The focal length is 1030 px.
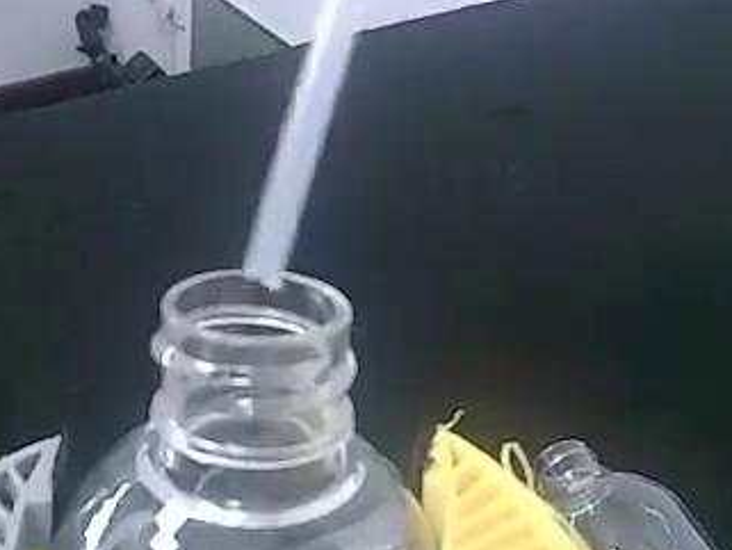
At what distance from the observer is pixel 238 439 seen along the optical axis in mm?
104

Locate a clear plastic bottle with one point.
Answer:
(254, 514)

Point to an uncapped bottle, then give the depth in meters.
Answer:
(254, 377), 0.102 meters

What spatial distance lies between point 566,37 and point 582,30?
0.015 meters

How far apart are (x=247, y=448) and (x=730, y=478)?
0.971ft

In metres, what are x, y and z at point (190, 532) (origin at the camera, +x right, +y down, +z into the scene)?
(-0.018, 0.027, 0.105)

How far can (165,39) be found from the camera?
67.41 inches

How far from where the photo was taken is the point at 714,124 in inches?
22.85

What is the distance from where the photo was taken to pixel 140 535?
4.20 inches

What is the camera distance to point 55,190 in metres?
0.487

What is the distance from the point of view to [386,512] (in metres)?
0.110

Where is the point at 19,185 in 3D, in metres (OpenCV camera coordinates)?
(-0.168, -0.044, 0.489)

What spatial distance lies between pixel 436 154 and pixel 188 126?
132 millimetres

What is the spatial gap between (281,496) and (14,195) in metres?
0.412

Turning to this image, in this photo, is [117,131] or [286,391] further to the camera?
[117,131]

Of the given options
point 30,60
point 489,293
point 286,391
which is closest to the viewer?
point 286,391

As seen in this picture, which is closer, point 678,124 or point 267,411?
point 267,411

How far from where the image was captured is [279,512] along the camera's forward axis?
0.105m

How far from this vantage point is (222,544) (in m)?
0.105
